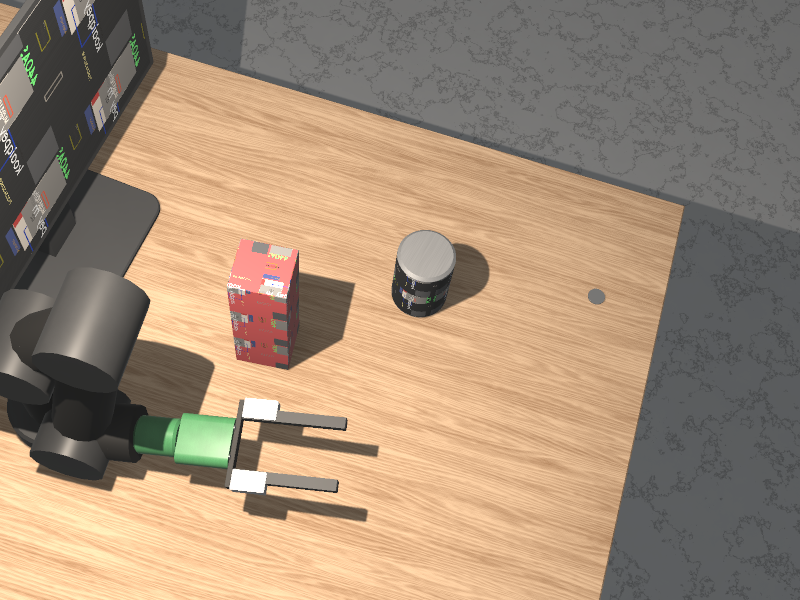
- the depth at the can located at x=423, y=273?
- I'd estimate 137 cm.
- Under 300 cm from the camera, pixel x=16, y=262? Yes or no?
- yes
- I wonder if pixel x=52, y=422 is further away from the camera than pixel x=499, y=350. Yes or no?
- no
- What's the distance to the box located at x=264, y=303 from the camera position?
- It's about 125 cm away.
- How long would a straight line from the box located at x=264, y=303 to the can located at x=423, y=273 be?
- approx 22 cm
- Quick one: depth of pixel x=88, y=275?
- 108 cm or so.
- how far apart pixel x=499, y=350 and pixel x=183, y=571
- Roughly 48 cm.
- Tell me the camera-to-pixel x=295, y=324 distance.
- Roughly 139 cm from the viewpoint.
